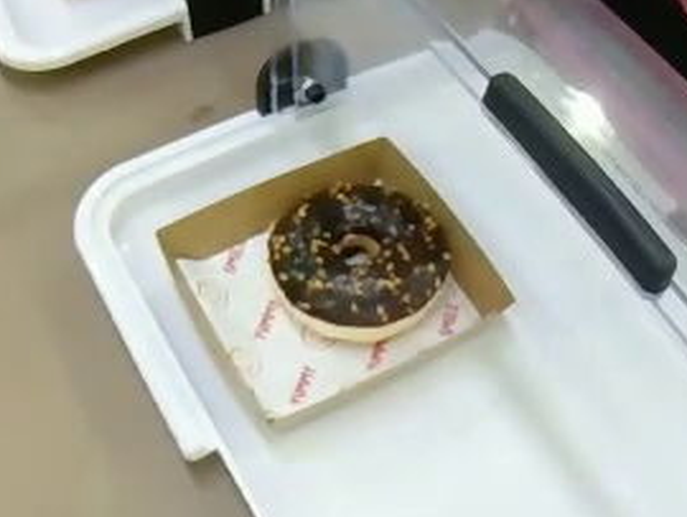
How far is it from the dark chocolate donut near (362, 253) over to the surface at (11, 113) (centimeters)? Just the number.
26.5
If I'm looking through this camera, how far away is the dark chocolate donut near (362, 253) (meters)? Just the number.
0.479
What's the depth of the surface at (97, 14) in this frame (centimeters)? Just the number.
62.3
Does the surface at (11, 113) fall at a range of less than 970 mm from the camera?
Yes
